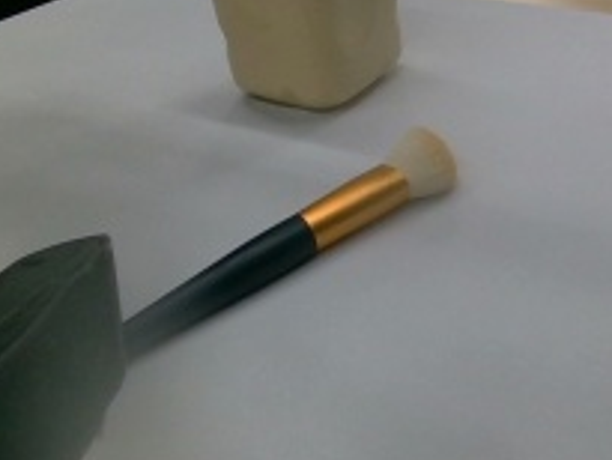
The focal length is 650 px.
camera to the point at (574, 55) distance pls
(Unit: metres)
0.356 metres
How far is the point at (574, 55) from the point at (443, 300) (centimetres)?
21.2 centimetres
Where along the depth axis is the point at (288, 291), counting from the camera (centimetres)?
24.1 centimetres
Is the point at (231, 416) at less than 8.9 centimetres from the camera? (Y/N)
N
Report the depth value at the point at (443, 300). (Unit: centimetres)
22.2 centimetres
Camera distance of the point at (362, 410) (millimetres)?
193 millimetres
